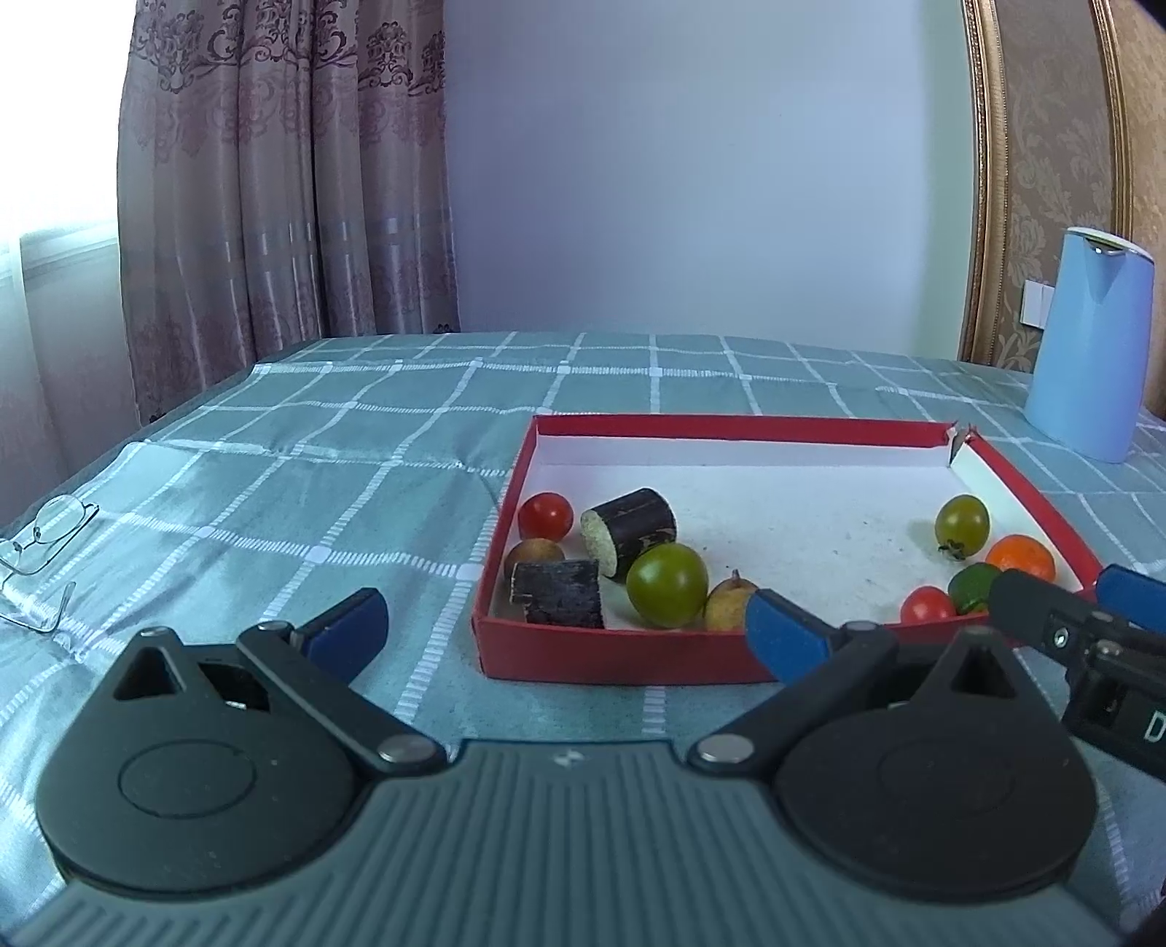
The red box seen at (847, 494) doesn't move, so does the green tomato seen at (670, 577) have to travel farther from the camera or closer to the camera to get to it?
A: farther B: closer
A: farther
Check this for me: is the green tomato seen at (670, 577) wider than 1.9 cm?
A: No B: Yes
B: Yes
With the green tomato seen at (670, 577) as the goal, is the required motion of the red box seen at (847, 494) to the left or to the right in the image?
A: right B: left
B: left
